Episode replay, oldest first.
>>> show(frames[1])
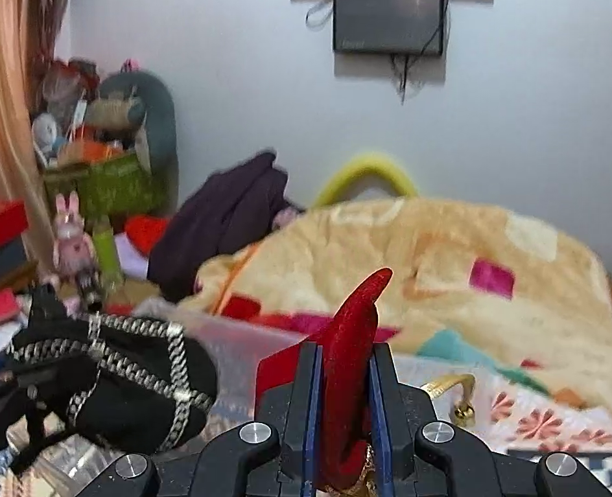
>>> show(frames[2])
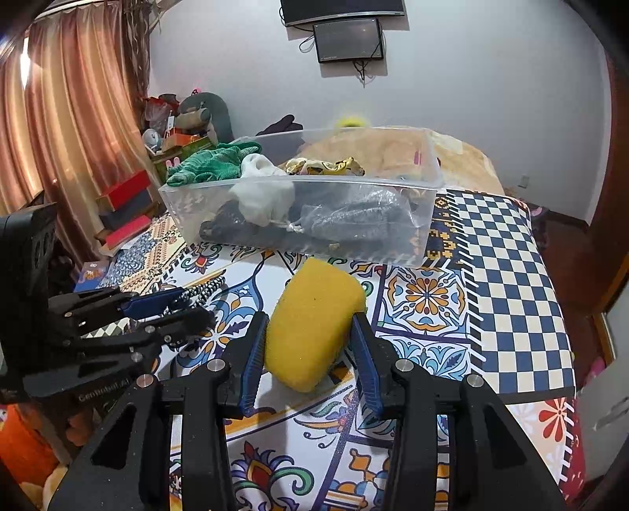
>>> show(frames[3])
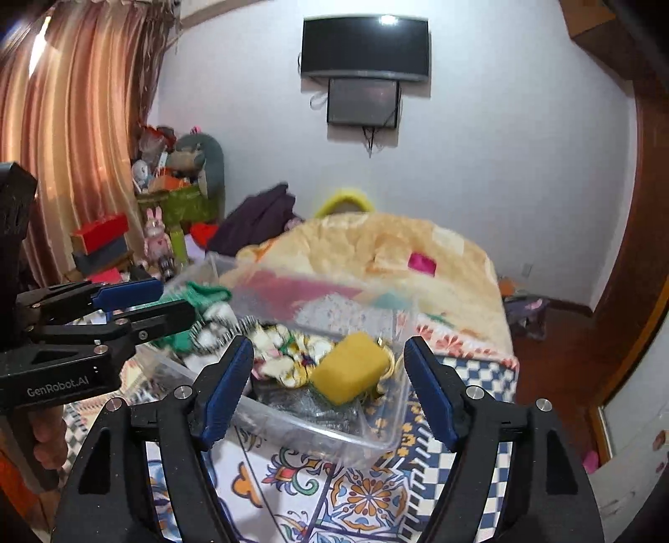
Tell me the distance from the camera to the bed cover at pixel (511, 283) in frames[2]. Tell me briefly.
Depth: 14.4 cm.

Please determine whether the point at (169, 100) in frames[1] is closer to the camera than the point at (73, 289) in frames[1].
No

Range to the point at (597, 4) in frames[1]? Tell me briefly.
About 96.5 cm.

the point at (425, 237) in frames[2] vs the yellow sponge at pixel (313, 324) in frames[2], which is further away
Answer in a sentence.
The point at (425, 237) in frames[2] is more distant.

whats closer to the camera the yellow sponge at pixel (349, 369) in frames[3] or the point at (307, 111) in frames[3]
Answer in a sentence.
That would be the yellow sponge at pixel (349, 369) in frames[3].

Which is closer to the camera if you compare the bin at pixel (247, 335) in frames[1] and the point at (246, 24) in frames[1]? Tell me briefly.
Should be the bin at pixel (247, 335) in frames[1].

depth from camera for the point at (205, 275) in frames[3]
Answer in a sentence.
It's roughly 30.1 cm from the lens.

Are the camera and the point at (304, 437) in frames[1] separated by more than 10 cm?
No

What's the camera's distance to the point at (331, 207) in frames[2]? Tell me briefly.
Estimated at 16.4 cm.

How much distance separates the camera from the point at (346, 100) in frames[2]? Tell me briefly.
Looks like 128.9 cm.

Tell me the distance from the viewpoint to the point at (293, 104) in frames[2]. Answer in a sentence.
It's 140.0 cm away.

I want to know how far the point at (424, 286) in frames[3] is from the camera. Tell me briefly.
Maybe 60.1 cm.

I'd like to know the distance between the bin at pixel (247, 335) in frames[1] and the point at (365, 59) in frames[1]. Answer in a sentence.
It comes to 136.3 cm.

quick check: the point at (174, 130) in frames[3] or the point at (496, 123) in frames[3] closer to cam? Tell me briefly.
The point at (496, 123) in frames[3], it seems.

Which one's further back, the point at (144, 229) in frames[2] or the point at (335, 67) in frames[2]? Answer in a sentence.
The point at (335, 67) in frames[2], it's more distant.

